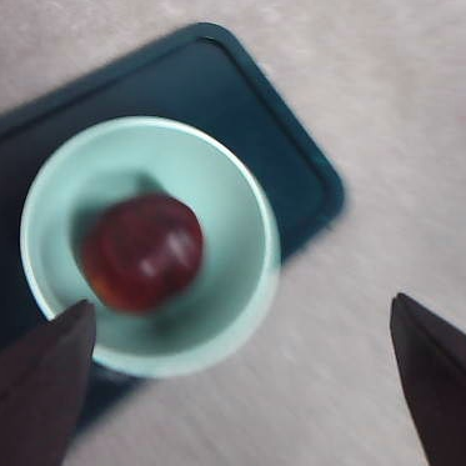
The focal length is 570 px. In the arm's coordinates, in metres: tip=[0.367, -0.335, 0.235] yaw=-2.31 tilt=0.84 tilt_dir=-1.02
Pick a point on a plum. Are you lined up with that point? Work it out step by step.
Plum: at (143, 252)
Where the gripper would land if lowered vertically: (134, 389)
Error right in the picture ≈ -0.006 m
Error up in the picture ≈ 0.060 m
Picture right, in the arm's axes = (cos(yaw), sin(yaw)) = (cos(-2.31), sin(-2.31)) = (-0.674, -0.739)
Picture up, in the arm's axes = (-sin(yaw), cos(yaw)) = (0.739, -0.674)
Move = error right × picture right + error up × picture up = -0.006 × (-0.674, -0.739) + 0.060 × (0.739, -0.674) = (0.048, -0.036) m
New position = tip + move = (0.367, -0.335) + (0.048, -0.036) = (0.415, -0.371) m
Length of the move = √(0.048² + (-0.036)²) = 0.060 m
Lined up (within 0.02 m)? 0.060 ≥ 0.02, so no
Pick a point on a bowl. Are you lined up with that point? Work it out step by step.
Bowl: at (249, 204)
Where the gripper would land if lowered vertically: (134, 389)
Error right in the picture ≈ 0.048 m
Error up in the picture ≈ 0.090 m
Picture right, in the arm's axes = (cos(yaw), sin(yaw)) = (cos(-2.31), sin(-2.31)) = (-0.674, -0.739)
Picture up, in the arm's axes = (-sin(yaw), cos(yaw)) = (0.739, -0.674)
Move = error right × picture right + error up × picture up = 0.048 × (-0.674, -0.739) + 0.090 × (0.739, -0.674) = (0.034, -0.096) m
New position = tip + move = (0.367, -0.335) + (0.034, -0.096) = (0.401, -0.431) m
Length of the move = √(0.034² + (-0.096)²) = 0.102 m
Lined up (within 0.02 m)? 0.102 ≥ 0.02, so no
